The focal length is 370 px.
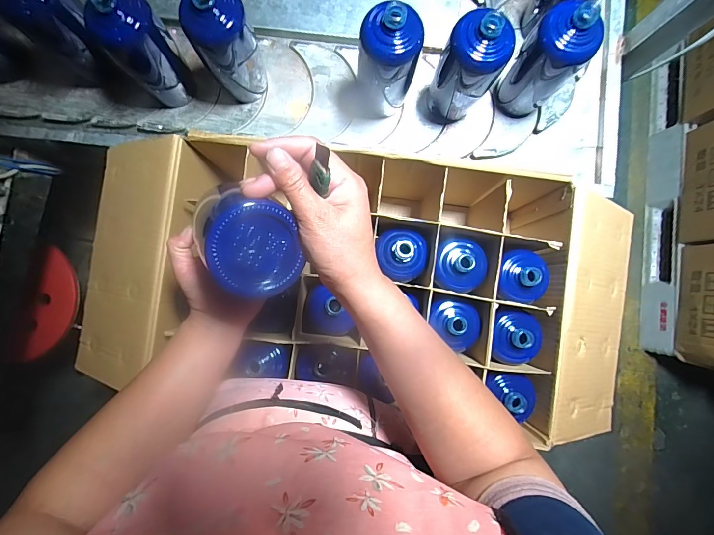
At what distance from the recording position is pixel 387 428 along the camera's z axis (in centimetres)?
41.6

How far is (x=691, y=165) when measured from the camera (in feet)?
3.66

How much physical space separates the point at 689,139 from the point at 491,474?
1375mm

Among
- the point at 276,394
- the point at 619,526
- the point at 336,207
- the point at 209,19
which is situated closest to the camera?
the point at 336,207

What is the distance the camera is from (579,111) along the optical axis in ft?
2.06

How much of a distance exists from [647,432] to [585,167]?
3.939 ft

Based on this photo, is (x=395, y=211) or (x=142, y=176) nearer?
(x=142, y=176)

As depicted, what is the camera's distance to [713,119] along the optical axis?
1.07 metres

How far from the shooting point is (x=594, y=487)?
1.31 m

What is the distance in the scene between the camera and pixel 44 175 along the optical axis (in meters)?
0.67

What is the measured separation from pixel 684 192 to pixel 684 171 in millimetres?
65

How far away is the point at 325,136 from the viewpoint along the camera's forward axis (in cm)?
60.3

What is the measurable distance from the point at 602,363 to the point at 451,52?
0.51 meters

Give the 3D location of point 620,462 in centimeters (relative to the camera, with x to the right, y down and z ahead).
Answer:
(92.6, 68.6, 128.8)

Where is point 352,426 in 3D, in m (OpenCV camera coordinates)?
(-0.005, 0.168, 0.386)

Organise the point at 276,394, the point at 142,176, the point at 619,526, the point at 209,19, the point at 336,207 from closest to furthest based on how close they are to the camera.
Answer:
the point at 336,207
the point at 276,394
the point at 209,19
the point at 142,176
the point at 619,526

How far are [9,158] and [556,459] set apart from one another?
5.585 feet

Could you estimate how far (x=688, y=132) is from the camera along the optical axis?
1.14m

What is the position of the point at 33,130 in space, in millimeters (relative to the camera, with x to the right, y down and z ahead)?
(-515, -218, 583)

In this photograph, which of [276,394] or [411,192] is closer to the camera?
[276,394]

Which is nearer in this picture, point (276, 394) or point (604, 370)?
point (276, 394)

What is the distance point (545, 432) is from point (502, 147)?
17.13 inches

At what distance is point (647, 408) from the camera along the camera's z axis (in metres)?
1.30
